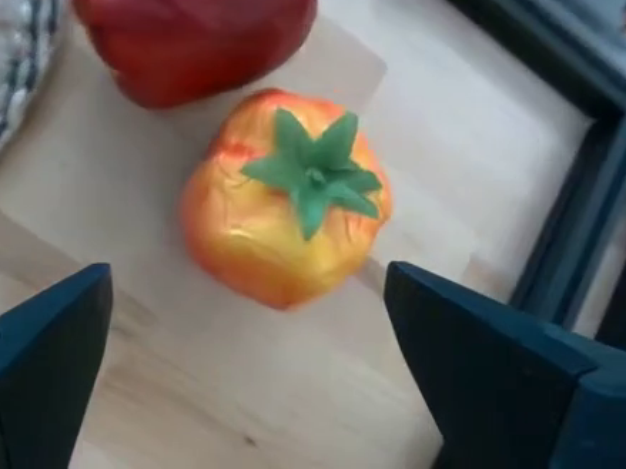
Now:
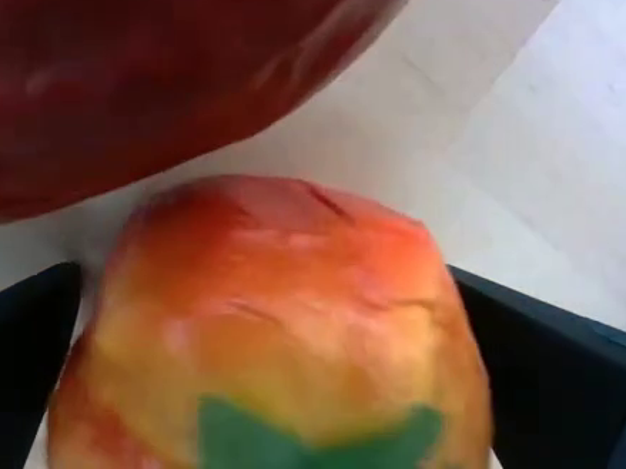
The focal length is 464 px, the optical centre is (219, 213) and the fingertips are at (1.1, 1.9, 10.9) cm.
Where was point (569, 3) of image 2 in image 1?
[394, 73]
